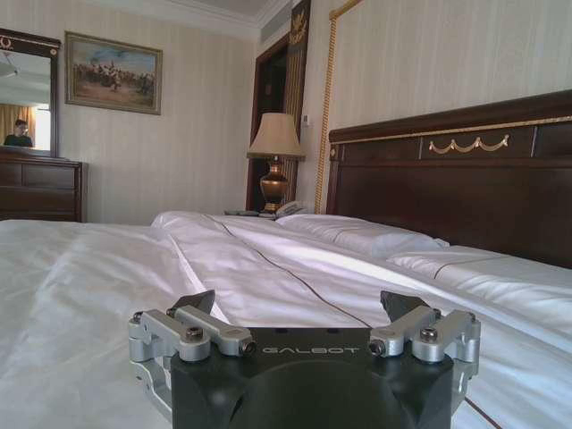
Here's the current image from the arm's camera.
**Question:** depth from camera for point (x=289, y=133)
Roughly is fine.
**Answer:** 2.5 metres

**Question:** How far is point (x=391, y=236) from me, looking through this camera? Roughly is fine.
**Answer:** 1.4 metres

**Question:** From the camera, how far is point (x=117, y=36)? Roughly is fine.
**Answer:** 3.1 metres

